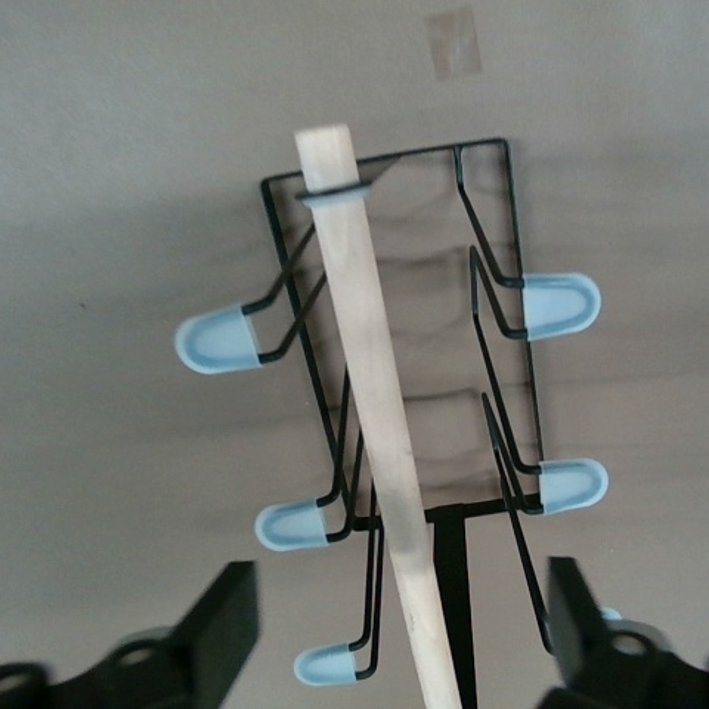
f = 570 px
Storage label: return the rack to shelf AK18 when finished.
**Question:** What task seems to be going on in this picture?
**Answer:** A gripper seems to be putting a wooden stick on a black wire rack or taking it off.

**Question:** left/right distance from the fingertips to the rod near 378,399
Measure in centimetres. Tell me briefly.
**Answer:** Approximately 0.7 centimeters left.

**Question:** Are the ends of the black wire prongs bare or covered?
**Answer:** The ends of the prongs are covered with pale blue caps.

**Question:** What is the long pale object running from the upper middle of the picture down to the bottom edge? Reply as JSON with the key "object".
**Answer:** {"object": "wooden stick"}

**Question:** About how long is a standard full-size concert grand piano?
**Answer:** A full-size concert grand piano is about 2.7 metres long.

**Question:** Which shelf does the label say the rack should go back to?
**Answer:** Shelf AK18

